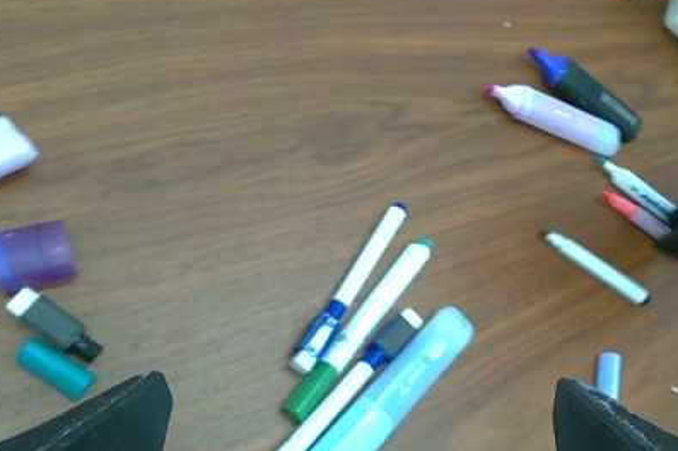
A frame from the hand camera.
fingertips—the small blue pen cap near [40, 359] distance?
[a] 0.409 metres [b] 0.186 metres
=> b
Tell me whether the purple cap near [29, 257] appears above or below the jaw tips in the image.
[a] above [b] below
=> a
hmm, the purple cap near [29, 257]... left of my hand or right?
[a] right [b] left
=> b
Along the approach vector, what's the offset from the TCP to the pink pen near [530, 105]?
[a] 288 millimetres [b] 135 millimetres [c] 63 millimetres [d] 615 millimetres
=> a
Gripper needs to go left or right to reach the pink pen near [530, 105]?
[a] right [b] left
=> a
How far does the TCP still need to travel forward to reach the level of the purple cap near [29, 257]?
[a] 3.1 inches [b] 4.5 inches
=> b
